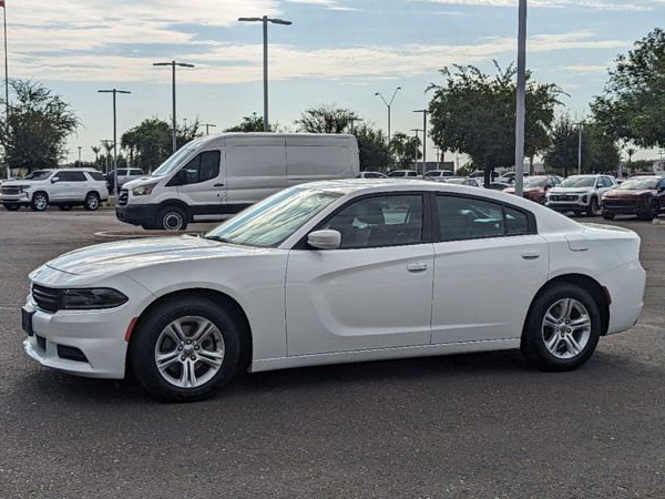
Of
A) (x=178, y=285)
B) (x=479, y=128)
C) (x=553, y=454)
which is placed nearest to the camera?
(x=553, y=454)

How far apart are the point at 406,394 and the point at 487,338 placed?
32.7 inches

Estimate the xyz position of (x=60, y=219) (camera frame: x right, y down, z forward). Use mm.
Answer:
(-8274, -927, 27559)

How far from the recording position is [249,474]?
4.17 metres

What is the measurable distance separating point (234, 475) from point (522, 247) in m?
3.01

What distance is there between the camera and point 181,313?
17.8ft

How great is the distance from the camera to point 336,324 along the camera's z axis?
5776 millimetres

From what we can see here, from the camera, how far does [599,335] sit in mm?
6574

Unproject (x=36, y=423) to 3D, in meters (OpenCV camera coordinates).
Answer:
(-1.60, 0.94, 4.89)

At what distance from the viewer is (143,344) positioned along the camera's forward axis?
531 cm

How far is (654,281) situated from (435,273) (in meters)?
7.19

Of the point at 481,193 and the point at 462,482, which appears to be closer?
the point at 462,482

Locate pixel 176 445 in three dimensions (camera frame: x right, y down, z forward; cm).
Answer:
(-80, 100, 462)

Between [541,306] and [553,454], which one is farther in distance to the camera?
[541,306]

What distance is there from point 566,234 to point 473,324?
1.03 meters

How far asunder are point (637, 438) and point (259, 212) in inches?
124

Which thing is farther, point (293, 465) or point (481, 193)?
point (481, 193)

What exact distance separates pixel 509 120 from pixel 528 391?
36490 millimetres

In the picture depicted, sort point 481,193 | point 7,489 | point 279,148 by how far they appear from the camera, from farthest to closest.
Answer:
point 279,148 > point 481,193 > point 7,489

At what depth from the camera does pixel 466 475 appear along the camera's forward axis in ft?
13.8

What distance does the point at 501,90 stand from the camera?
4260 centimetres

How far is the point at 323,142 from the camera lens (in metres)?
20.4

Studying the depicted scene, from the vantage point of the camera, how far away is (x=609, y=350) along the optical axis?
723cm
